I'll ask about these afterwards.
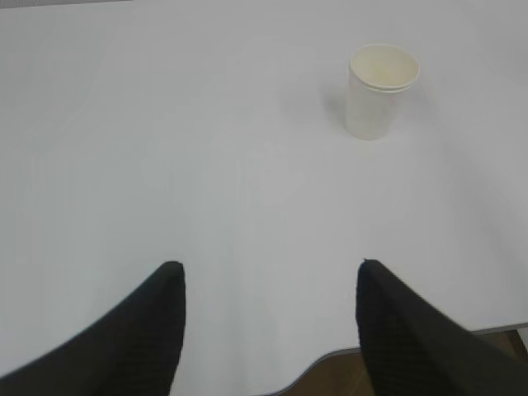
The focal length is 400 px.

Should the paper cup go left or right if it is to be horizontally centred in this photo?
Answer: left
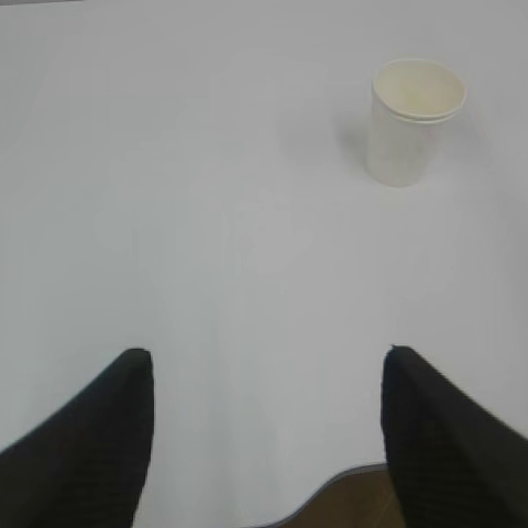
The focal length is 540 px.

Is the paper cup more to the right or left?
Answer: right
